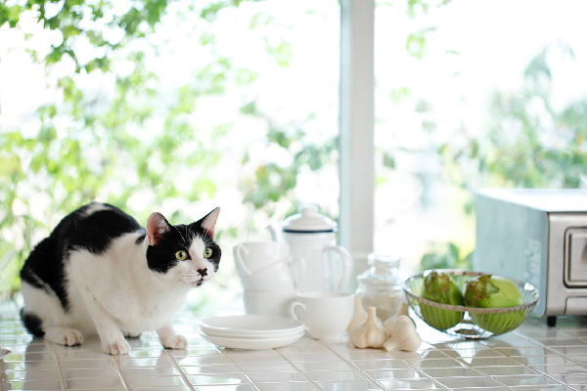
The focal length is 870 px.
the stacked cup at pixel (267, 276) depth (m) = 1.49
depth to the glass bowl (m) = 1.44
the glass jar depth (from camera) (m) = 1.54
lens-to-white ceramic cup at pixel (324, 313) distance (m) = 1.45
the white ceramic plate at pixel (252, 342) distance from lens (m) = 1.38
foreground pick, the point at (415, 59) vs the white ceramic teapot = white ceramic teapot
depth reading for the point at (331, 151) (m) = 2.04
